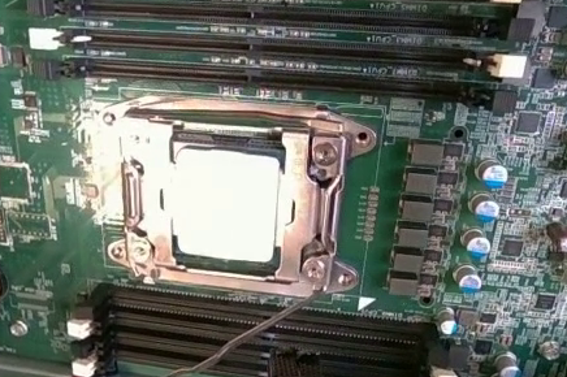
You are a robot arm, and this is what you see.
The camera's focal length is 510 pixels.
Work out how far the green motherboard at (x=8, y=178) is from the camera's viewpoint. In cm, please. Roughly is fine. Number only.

21

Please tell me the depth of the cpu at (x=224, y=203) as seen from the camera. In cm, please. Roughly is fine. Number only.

19

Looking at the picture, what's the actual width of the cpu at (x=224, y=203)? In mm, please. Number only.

44

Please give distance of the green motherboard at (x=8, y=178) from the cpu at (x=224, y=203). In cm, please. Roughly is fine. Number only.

9

